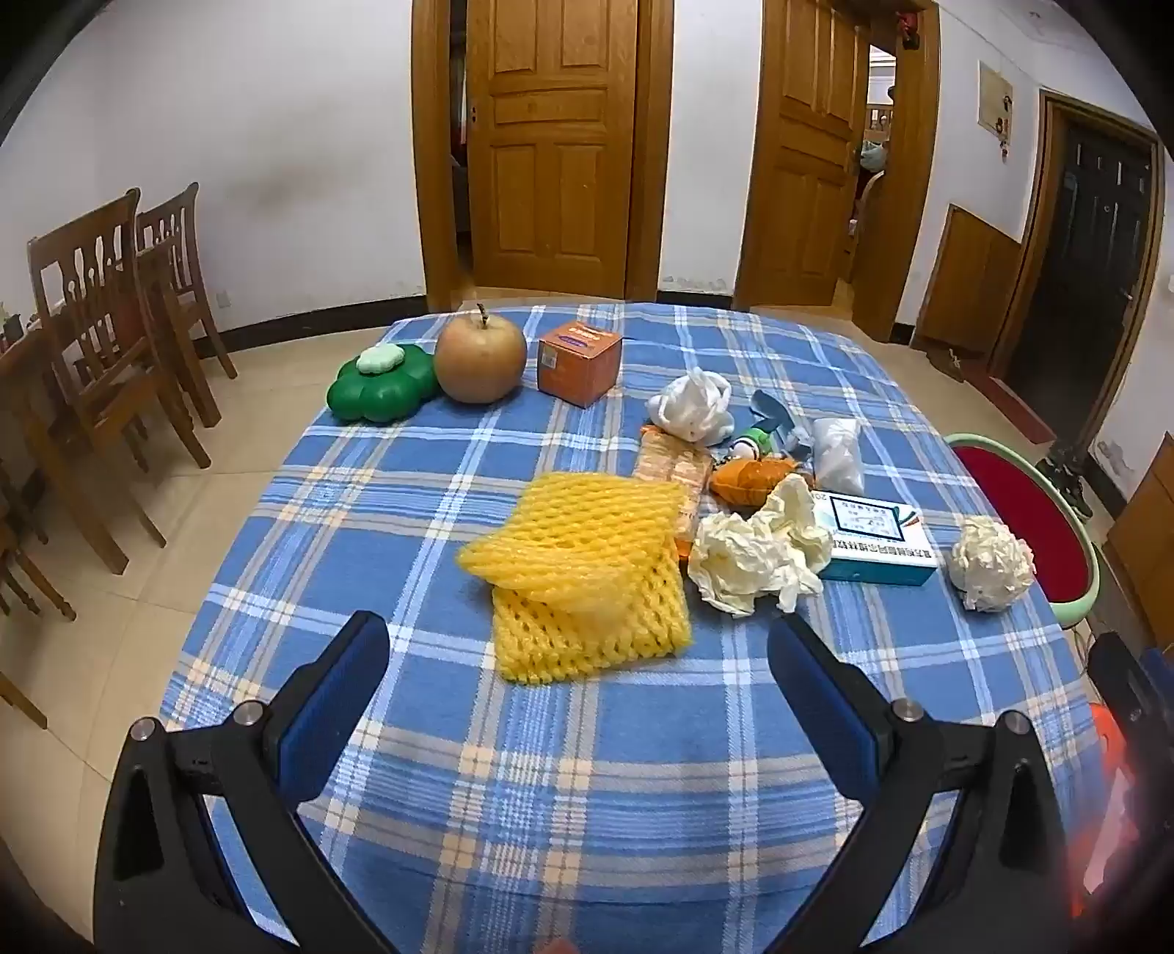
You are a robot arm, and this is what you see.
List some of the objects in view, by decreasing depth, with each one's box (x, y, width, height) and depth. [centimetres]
1. orange box: [538, 320, 83, 87], 30.0 cm
2. green flower-shaped container: [327, 344, 113, 79], 30.0 cm
3. crumpled white plastic bag: [647, 368, 87, 77], 26.1 cm
4. orange snack packet: [632, 424, 81, 136], 25.4 cm
5. white plastic packet: [813, 418, 51, 78], 24.6 cm
6. white teal box: [812, 491, 127, 95], 20.7 cm
7. crumpled white paper: [688, 474, 144, 143], 17.8 cm
8. yellow foam net: [457, 473, 233, 211], 16.7 cm

